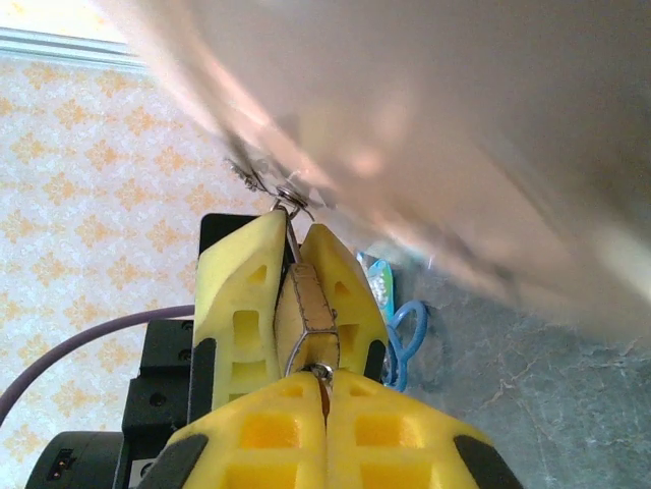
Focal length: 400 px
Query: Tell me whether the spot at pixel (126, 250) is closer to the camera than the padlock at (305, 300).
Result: No.
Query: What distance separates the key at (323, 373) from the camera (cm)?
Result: 8.7 cm.
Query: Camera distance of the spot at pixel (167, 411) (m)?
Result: 0.141 m.
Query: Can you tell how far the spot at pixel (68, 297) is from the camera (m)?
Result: 0.682 m.
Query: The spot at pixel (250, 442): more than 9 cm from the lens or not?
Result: No.
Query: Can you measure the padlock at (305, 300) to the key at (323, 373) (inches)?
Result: 0.7 in.
